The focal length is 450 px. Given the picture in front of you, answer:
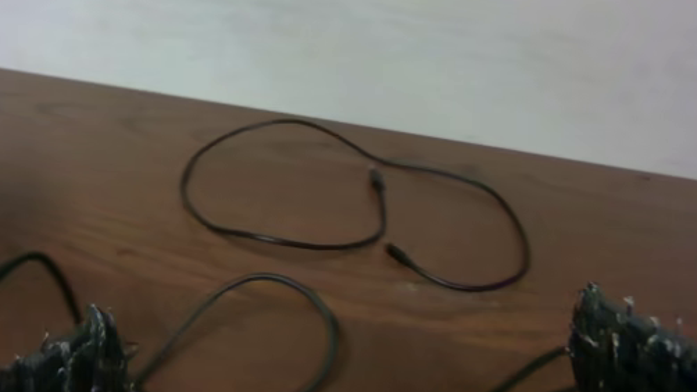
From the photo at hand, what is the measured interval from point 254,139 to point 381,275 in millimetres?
261

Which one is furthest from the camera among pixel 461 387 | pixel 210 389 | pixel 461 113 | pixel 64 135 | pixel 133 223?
pixel 461 113

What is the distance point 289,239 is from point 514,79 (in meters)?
0.364

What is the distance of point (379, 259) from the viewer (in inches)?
15.18

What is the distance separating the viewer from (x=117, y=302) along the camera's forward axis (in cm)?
31.0

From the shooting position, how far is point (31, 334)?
0.279 m

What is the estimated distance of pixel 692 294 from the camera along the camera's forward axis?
40.0cm

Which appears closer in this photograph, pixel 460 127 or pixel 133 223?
pixel 133 223

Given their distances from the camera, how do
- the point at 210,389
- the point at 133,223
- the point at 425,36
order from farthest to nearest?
the point at 425,36 > the point at 133,223 > the point at 210,389

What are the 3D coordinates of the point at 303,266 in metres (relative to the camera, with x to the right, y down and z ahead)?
(-0.037, 0.057, 0.366)

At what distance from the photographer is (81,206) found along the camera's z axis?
1.290 feet

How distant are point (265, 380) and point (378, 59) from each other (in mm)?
423

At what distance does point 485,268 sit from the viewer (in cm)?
39.3

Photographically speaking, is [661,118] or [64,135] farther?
[661,118]

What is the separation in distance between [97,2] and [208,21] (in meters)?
0.153

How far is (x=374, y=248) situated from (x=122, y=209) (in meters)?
0.227

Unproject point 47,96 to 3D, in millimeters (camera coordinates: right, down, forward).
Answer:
(-396, -131, 573)

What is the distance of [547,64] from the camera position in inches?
21.84

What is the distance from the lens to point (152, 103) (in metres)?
0.597

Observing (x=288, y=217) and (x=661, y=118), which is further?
(x=661, y=118)

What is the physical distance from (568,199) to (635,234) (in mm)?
74

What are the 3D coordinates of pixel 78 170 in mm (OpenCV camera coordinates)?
(-270, -26, 439)

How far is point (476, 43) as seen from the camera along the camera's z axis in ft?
1.807
